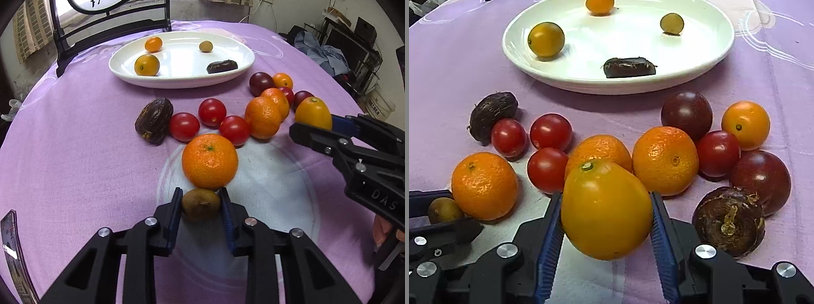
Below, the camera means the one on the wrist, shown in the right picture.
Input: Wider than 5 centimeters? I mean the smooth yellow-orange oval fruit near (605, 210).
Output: no
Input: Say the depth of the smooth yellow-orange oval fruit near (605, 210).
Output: 9.5 centimeters
